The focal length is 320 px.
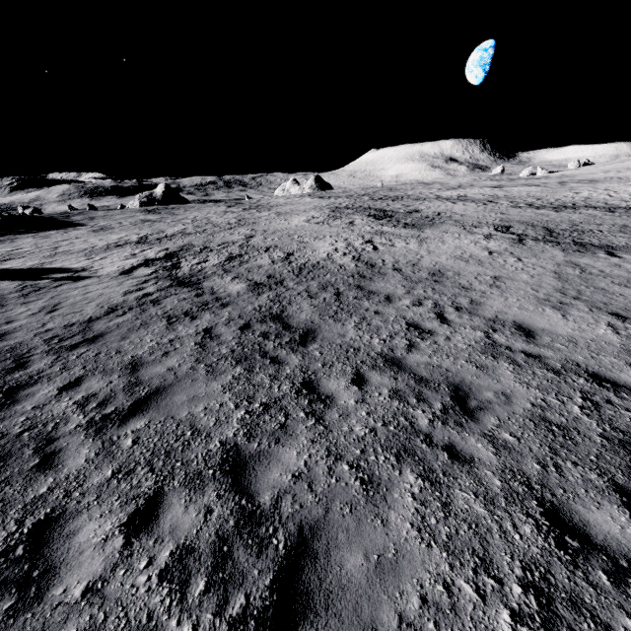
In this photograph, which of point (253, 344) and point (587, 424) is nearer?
point (587, 424)

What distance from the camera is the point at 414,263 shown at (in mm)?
15234

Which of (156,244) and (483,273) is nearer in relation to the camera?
(483,273)

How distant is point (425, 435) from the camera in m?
4.90

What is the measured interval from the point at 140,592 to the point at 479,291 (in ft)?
38.6

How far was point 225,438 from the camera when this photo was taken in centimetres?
489

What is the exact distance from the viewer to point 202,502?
151 inches

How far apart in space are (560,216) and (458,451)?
2977 centimetres

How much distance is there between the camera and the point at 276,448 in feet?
15.4

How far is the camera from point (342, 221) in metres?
31.1

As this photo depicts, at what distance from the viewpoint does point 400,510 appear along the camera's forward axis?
3.71 metres

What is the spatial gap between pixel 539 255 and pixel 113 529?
18.3 meters

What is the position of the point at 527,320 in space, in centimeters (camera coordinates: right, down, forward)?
(602, 15, 895)

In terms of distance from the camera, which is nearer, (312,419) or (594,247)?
(312,419)

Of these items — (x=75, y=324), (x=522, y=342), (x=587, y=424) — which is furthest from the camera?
(x=75, y=324)

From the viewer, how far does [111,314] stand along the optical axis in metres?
10.5

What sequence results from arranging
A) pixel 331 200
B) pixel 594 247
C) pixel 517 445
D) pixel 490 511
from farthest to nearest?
pixel 331 200
pixel 594 247
pixel 517 445
pixel 490 511

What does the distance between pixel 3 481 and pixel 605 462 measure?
813 cm

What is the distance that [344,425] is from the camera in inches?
202

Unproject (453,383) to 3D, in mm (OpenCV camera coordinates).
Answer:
(2755, 1353, 6320)

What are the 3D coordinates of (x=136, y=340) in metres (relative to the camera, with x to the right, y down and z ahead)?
(-4.77, 0.67, 8.41)

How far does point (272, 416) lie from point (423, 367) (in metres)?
3.52

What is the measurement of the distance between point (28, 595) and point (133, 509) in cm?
102
